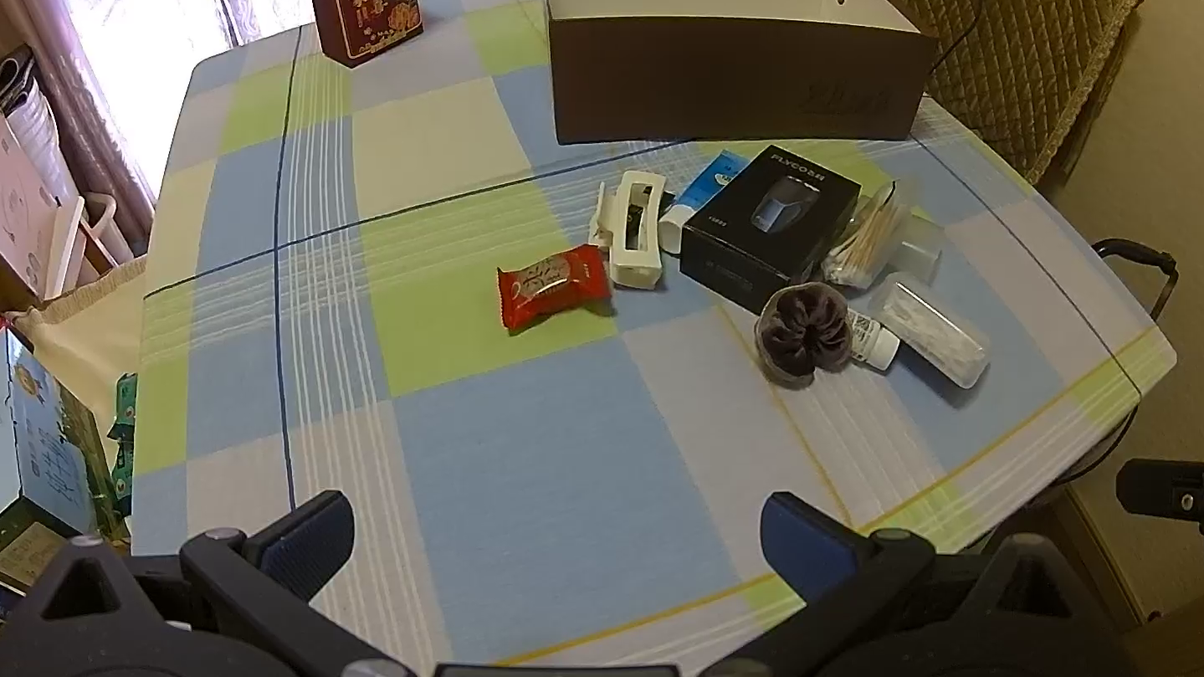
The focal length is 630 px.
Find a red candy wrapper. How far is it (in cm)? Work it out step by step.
Position in the image: (564, 279)
Edge pixels: (501, 301), (605, 271)
Span in the image = √((605 − 501)² + (301 − 271)²) = 108 px
Actual span ≈ 6.6 cm
Depth = focal length × actual span ÷ span in the image = 630 × 6.6 ÷ 108 = 38.5 cm
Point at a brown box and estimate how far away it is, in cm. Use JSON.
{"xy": [676, 34], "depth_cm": 40.9}
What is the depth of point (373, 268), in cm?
41.8
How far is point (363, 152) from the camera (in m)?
0.503
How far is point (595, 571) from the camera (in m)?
0.292
